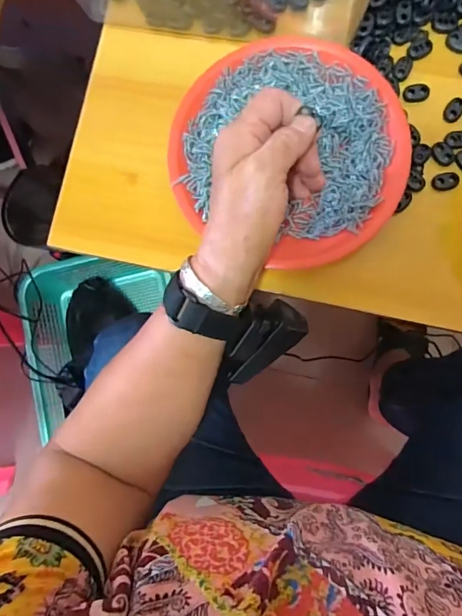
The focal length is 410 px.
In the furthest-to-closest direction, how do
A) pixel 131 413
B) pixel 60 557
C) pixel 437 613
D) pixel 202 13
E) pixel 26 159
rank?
pixel 26 159 > pixel 202 13 > pixel 131 413 > pixel 60 557 > pixel 437 613

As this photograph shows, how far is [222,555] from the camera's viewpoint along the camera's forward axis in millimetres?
246

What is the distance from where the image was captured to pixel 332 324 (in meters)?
0.830

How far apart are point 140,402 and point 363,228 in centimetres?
22.1

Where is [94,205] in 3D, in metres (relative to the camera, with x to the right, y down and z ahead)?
(-0.122, -0.092, 0.371)

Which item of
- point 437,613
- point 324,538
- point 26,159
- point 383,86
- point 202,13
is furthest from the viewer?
point 26,159

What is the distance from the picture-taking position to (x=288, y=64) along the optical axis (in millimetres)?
353

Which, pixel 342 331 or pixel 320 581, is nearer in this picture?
pixel 320 581

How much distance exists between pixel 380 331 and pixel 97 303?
0.585 meters

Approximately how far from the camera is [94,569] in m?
0.244

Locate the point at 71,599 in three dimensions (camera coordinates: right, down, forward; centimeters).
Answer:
(-8.4, 15.3, 21.7)

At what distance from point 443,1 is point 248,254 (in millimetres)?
297

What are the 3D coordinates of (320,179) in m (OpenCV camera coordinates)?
(0.065, -0.095, 0.304)

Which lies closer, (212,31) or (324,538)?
(324,538)

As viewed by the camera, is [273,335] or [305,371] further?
[305,371]

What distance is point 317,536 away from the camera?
0.873ft

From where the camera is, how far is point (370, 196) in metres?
0.342

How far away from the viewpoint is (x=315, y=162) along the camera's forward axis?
0.956ft

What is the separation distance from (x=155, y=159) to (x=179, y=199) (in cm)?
6.0

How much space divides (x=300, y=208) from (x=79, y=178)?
0.202 metres

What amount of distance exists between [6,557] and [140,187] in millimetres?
289

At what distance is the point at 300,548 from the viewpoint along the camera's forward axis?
252mm

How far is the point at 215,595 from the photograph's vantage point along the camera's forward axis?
0.220 meters
